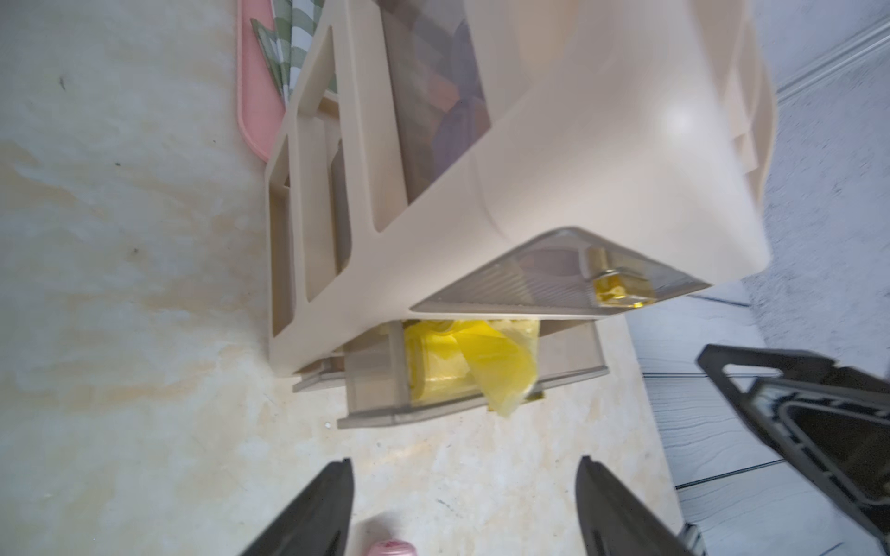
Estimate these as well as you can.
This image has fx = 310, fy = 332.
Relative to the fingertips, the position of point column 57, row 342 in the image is higher.
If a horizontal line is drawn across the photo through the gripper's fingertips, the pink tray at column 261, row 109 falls above it.
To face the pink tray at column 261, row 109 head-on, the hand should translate 16.4cm to the left and 10.0cm up.
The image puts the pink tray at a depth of 26.3cm.
